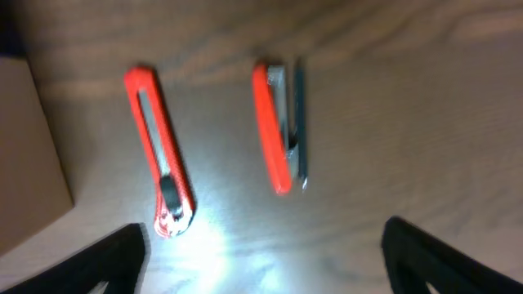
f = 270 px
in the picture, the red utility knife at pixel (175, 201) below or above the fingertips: above
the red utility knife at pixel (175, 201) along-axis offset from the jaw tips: 4.6 inches
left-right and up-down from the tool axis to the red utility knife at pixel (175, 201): left by 2.9 inches; down by 2.7 inches
